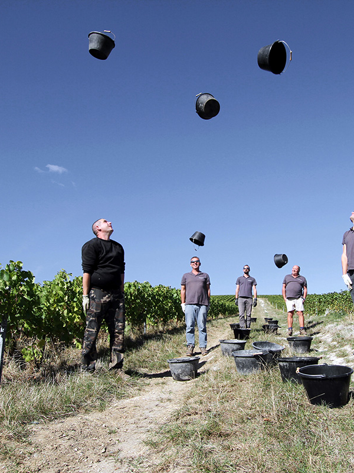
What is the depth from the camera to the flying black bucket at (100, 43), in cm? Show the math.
Opposite edges: (103, 31), (103, 60)
Physical span across the view ~ 30.8 cm
Span in the image = 60 - 31 = 29 px
Focal length ~ 380 px
Depth = focal length * physical span / span in the image = 380 * 30.8 / 29 = 403.6 cm
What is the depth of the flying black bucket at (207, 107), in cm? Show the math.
Opposite edges: (207, 93), (207, 119)
Physical span across the view ~ 29.9 cm
Span in the image = 119 - 93 = 26 px
Depth = focal length * physical span / span in the image = 380 * 29.9 / 26 = 437.0 cm
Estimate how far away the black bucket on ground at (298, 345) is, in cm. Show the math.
Opposite edges: (286, 339), (312, 339)
Physical span across the view ~ 39.3 cm
Span in the image = 312 - 286 = 26 px
Depth = focal length * physical span / span in the image = 380 * 39.3 / 26 = 574.4 cm
